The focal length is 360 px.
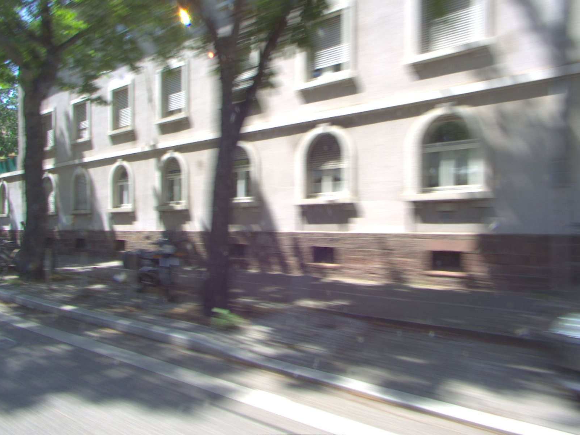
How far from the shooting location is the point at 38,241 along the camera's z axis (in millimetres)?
9066

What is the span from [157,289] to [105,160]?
9.35m

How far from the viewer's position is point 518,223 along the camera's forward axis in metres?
6.91

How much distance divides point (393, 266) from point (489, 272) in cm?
198

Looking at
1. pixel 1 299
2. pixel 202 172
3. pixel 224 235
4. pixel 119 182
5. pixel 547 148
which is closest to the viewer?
pixel 224 235

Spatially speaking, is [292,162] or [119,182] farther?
[119,182]

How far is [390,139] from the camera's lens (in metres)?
8.36

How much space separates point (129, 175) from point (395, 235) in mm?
11038

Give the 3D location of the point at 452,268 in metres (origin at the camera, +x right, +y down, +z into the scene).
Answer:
(3.53, 1.07, 7.63)

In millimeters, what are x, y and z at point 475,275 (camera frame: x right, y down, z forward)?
(3842, 1158, 7244)

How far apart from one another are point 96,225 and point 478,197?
14.6 m

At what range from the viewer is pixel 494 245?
23.2 feet

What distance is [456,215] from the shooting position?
297 inches

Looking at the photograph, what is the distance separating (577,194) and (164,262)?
7936mm

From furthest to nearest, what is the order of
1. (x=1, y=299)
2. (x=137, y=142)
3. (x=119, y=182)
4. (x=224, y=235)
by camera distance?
(x=119, y=182), (x=137, y=142), (x=1, y=299), (x=224, y=235)

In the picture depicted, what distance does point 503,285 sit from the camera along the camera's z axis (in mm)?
6950

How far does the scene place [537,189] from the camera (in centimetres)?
675

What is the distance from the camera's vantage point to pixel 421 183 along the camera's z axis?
8.10 meters

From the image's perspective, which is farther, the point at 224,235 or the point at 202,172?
the point at 202,172

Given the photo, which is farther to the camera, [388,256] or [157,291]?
[388,256]

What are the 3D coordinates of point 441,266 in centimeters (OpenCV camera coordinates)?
(336, 104, 776)

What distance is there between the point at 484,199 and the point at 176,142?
383 inches

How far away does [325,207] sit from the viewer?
9.31 m
